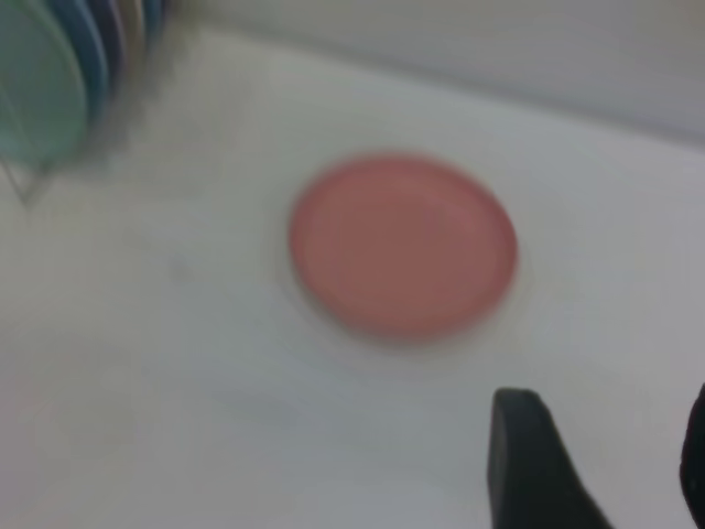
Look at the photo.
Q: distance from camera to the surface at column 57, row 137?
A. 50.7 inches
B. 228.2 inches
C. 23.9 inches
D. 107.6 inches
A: C
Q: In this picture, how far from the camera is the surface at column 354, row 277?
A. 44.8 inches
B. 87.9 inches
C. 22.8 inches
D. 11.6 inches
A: C
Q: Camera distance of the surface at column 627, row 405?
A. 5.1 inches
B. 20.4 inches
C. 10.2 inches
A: B
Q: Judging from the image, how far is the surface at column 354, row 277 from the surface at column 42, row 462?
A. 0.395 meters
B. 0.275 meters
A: B
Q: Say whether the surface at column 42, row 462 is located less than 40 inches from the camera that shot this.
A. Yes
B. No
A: A
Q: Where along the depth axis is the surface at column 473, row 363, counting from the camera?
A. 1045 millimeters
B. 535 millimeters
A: B
